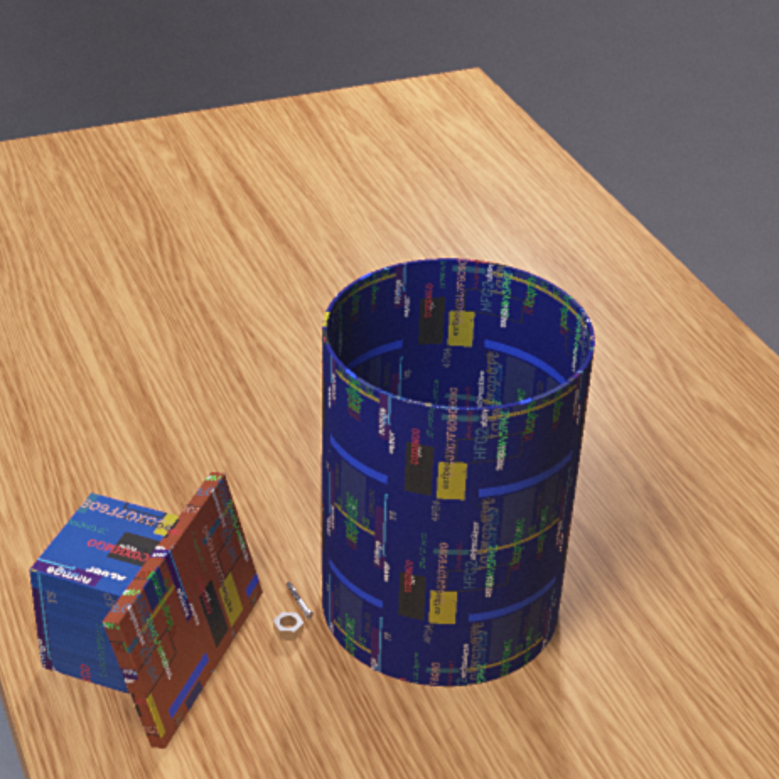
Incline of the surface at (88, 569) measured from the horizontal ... 0°
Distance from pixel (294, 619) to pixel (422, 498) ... 13.0 cm
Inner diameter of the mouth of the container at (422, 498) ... 11.8 cm
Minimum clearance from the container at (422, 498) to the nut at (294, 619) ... 1.3 cm
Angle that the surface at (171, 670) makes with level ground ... 75°
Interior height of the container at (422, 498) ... 16.2 cm
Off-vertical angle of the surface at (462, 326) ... 0°
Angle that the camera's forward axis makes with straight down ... 54°
